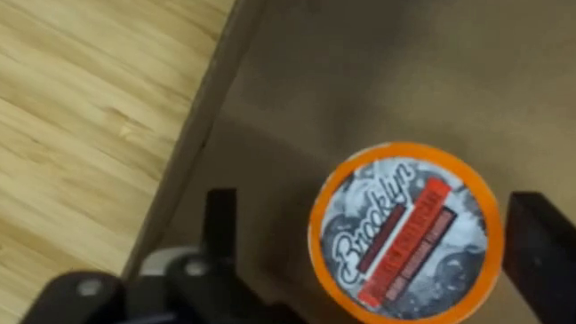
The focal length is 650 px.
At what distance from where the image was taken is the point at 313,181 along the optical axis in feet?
0.727

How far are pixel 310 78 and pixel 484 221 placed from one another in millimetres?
76

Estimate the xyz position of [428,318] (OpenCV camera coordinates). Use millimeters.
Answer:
(36, 40, 171)

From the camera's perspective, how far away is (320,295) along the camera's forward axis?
229 mm

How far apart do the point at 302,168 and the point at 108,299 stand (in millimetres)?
119

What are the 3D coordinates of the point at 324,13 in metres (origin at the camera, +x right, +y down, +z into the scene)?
(0.012, -0.048, 0.212)

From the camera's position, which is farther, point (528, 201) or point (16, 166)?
point (16, 166)

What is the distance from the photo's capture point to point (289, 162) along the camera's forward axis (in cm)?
22.0

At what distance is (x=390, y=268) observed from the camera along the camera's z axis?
170 mm

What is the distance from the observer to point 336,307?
22.9 centimetres

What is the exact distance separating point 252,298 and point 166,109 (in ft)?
0.405

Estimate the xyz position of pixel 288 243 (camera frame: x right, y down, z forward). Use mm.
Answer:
(0, 28, 225)

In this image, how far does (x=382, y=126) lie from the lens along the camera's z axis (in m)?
0.218

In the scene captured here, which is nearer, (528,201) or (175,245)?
(528,201)

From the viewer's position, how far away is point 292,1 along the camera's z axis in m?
0.210

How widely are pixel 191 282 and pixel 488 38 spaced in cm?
14.1

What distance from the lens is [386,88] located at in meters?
0.216

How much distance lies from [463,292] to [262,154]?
0.081m

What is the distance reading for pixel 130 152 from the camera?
0.220 m

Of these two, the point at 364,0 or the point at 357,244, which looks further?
the point at 364,0

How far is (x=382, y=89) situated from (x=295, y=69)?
0.097ft
